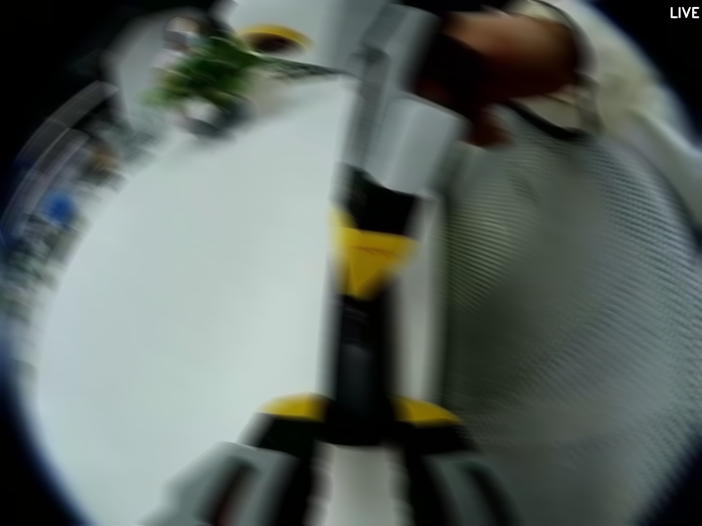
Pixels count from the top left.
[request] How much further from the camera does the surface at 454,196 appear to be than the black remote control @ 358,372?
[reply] 3.5 inches
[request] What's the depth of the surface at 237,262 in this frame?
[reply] 7.3 inches
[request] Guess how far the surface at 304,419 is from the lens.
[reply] 3.1 inches
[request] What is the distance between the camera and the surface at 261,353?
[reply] 5.6 inches
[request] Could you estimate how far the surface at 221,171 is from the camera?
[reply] 11.4 inches
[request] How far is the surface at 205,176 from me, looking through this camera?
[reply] 11.3 inches
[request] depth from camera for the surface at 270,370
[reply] 5.3 inches
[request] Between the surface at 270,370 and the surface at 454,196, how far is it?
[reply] 8.8 inches
